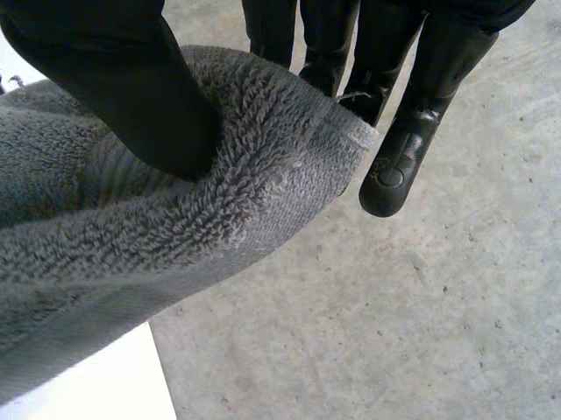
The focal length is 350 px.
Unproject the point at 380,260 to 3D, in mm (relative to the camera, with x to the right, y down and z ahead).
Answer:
(207, 107, 691)

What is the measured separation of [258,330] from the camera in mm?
706

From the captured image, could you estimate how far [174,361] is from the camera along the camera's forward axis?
0.722m

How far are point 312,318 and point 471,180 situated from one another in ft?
1.390

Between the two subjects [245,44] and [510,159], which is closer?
[510,159]

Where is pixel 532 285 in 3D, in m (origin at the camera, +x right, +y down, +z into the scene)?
(0.476, 0.147, 0.638)

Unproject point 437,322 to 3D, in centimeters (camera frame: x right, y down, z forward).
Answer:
(30.5, 22.0, 65.3)

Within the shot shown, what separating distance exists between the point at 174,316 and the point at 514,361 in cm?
66.2

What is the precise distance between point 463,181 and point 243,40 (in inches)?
23.56

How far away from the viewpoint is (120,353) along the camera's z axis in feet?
2.019

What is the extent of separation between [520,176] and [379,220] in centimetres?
28.7

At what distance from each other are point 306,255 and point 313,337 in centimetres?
16.3

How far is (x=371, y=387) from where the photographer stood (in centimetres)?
65.1

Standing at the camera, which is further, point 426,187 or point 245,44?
point 245,44

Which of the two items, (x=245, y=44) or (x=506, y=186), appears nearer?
(x=506, y=186)

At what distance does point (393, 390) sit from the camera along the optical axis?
25.33 inches

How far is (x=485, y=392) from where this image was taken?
24.33 inches

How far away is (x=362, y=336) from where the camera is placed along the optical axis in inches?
26.39

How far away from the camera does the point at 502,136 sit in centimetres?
69.6

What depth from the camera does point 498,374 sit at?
620 mm

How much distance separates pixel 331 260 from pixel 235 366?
29.2 cm
